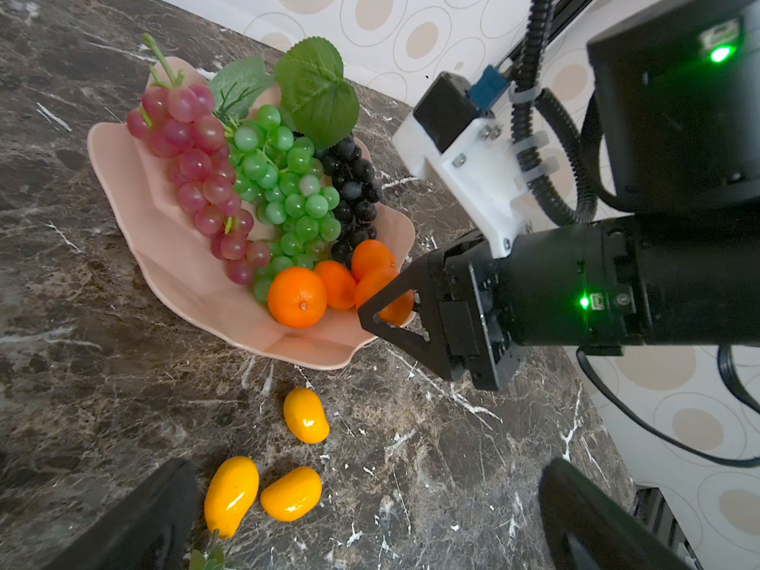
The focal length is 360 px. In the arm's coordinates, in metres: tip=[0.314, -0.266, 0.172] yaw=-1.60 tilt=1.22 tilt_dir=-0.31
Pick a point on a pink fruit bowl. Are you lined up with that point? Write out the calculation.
Pink fruit bowl: at (207, 285)
Spot straight below the gripper: (188, 531)
Error right in the image ≈ -0.032 m (measured parallel to the ground, though from here the point appears right of the landing spot)
Error up in the image ≈ 0.131 m
Image right, in the arm's axes = (cos(yaw), sin(yaw)) = (cos(-1.60), sin(-1.60)) = (-0.029, -1.000)
Image up, in the arm's axes = (-sin(yaw), cos(yaw)) = (1.000, -0.029)
Move = error right × image right + error up × image up = -0.032 × (-0.029, -1.000) + 0.131 × (1.000, -0.029) = (0.132, 0.028) m
Target = tip + move = (0.314, -0.266) + (0.132, 0.028) = (0.446, -0.238) m
Length of the move = √(0.132² + 0.028²) = 0.135 m
Lined up (within 0.02 m)? 0.135 ≥ 0.02, so no
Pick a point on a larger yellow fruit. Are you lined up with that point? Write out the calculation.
Larger yellow fruit: at (231, 494)
Spot straight below the gripper: (188, 531)
Error right in the image ≈ 0.014 m
Error up in the image ≈ 0.015 m
Image right, in the arm's axes = (cos(yaw), sin(yaw)) = (cos(-1.60), sin(-1.60)) = (-0.029, -1.000)
Image up, in the arm's axes = (-sin(yaw), cos(yaw)) = (1.000, -0.029)
Move = error right × image right + error up × image up = 0.014 × (-0.029, -1.000) + 0.015 × (1.000, -0.029) = (0.015, -0.014) m
Target = tip + move = (0.314, -0.266) + (0.015, -0.014) = (0.329, -0.280) m
Length of the move = √(0.015² + (-0.014)²) = 0.021 m
Lined up (within 0.02 m)? 0.021 ≥ 0.02, so no
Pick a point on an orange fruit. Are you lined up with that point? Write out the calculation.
Orange fruit: at (298, 294)
Spot straight below the gripper: (188, 531)
Error right in the image ≈ 0.023 m
Error up in the image ≈ 0.128 m
Image right, in the arm's axes = (cos(yaw), sin(yaw)) = (cos(-1.60), sin(-1.60)) = (-0.029, -1.000)
Image up, in the arm's axes = (-sin(yaw), cos(yaw)) = (1.000, -0.029)
Move = error right × image right + error up × image up = 0.023 × (-0.029, -1.000) + 0.128 × (1.000, -0.029) = (0.127, -0.027) m
Target = tip + move = (0.314, -0.266) + (0.127, -0.027) = (0.441, -0.293) m
Length of the move = √(0.127² + (-0.027)²) = 0.130 m
Lined up (within 0.02 m)? 0.130 ≥ 0.02, so no
